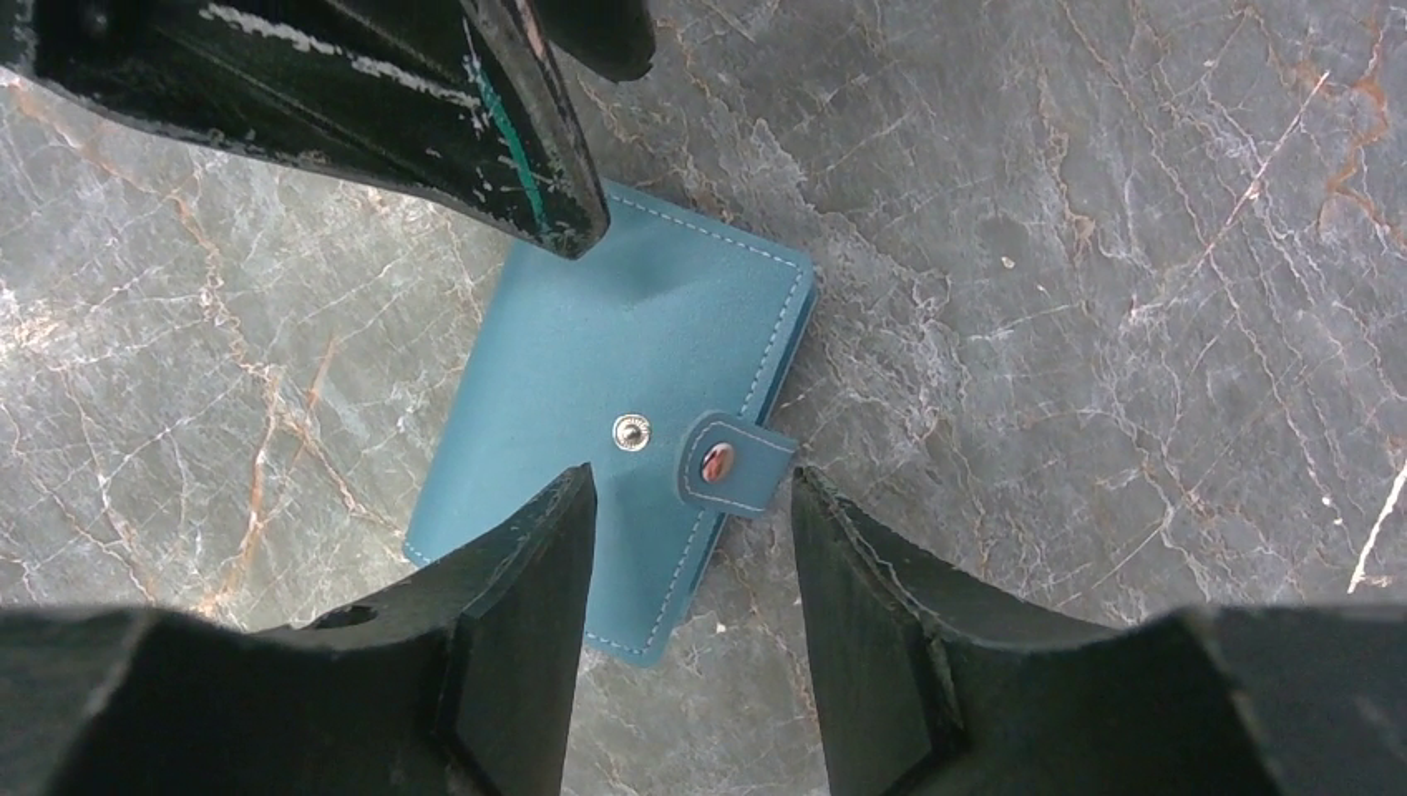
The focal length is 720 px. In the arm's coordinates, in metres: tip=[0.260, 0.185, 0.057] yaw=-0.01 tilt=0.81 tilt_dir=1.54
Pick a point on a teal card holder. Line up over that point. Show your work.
Teal card holder: pixel (637, 340)
Where the gripper would land: (691, 468)
Offset right in the picture ≈ -0.012 m
Offset up in the picture ≈ 0.030 m
Picture right, in the arm's axes = (cos(yaw), sin(yaw)) = (cos(-0.01), sin(-0.01)) = (1.000, -0.010)
Picture up, in the arm's axes = (-sin(yaw), cos(yaw)) = (0.010, 1.000)
Move = offset right × picture right + offset up × picture up = -0.012 × (1.000, -0.010) + 0.030 × (0.010, 1.000) = (-0.012, 0.030) m
Target = tip + move = (0.260, 0.185) + (-0.012, 0.030) = (0.248, 0.215) m
Length of the move = √((-0.012)² + 0.030²) = 0.032 m
Already lined up (within 0.02 m)? 0.032 ≥ 0.02, so no
